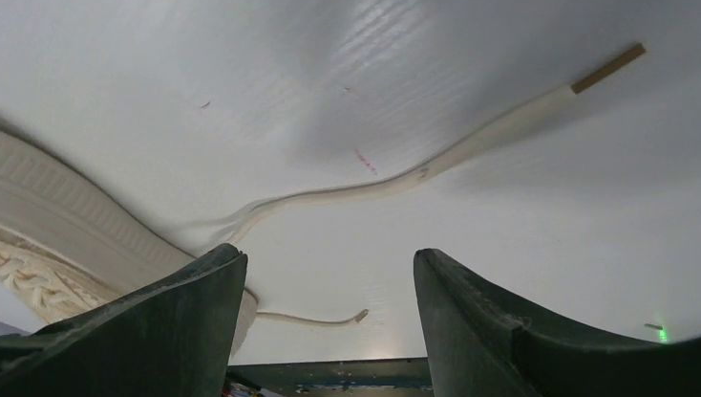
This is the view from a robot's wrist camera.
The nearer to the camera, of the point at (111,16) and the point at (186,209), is the point at (111,16).
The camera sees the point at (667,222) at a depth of 166 millimeters.
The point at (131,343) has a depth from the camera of 68 millimeters.
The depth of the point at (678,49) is 113 millimeters.
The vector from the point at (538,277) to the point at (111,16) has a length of 224 millimeters.
